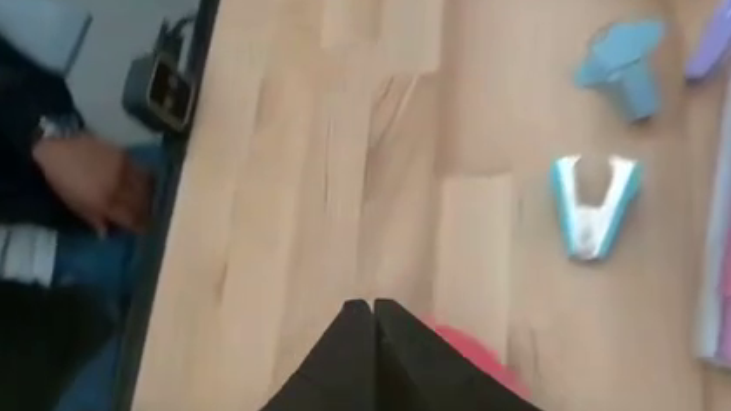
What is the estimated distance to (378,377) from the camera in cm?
8.0

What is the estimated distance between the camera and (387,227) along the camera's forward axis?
35.4cm

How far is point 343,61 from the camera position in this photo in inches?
16.38

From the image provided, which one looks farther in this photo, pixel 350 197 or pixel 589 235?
pixel 350 197

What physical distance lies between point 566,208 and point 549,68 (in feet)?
0.336

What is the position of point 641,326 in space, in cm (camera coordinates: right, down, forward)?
(13.8, 6.1, 29.2)

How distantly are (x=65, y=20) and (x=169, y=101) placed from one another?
0.376 meters

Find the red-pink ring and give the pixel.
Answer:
[481,354]

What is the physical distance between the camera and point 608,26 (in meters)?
0.362

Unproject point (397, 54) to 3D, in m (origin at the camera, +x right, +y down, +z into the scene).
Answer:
(0.021, -0.105, 0.403)

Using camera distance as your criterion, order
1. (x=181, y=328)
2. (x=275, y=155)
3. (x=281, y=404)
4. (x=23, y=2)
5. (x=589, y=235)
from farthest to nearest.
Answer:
(x=23, y=2)
(x=275, y=155)
(x=181, y=328)
(x=589, y=235)
(x=281, y=404)

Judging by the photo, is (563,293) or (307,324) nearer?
(563,293)

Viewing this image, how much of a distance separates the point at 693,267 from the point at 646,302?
0.095 ft

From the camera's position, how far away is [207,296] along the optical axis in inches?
14.76

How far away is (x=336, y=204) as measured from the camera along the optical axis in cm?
37.2

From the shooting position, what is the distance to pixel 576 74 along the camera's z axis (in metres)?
0.356

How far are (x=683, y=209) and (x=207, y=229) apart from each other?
292 millimetres

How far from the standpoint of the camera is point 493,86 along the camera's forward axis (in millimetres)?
371
